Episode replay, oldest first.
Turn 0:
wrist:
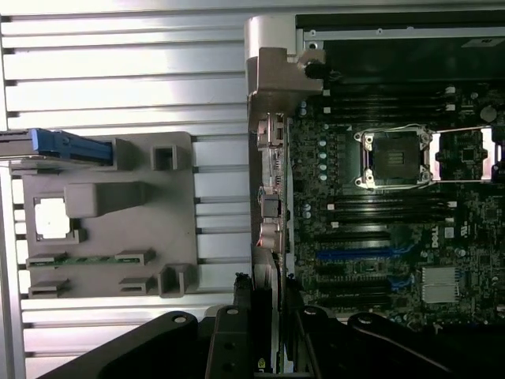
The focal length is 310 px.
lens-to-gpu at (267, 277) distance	14.1 centimetres
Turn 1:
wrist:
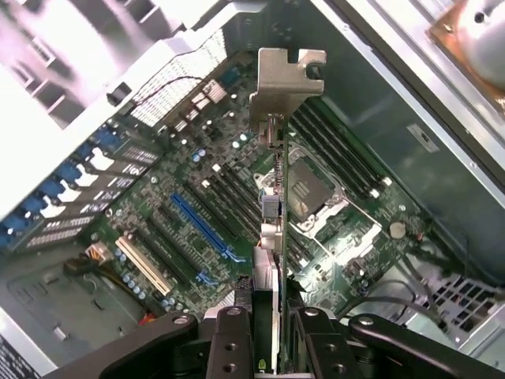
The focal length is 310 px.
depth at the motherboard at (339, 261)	32.5 centimetres
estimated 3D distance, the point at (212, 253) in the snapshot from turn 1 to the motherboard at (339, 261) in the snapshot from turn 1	14.7 centimetres
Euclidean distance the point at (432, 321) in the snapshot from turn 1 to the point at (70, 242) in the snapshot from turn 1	39.4 centimetres
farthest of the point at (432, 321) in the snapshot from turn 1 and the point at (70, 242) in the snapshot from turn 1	the point at (70, 242) in the snapshot from turn 1
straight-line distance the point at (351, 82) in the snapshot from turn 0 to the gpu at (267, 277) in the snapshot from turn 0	30.9 centimetres
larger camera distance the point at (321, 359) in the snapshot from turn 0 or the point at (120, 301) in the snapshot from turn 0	the point at (120, 301) in the snapshot from turn 0
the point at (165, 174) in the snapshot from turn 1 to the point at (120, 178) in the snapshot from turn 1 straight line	5.5 centimetres
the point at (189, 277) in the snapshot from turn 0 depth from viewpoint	39.2 centimetres
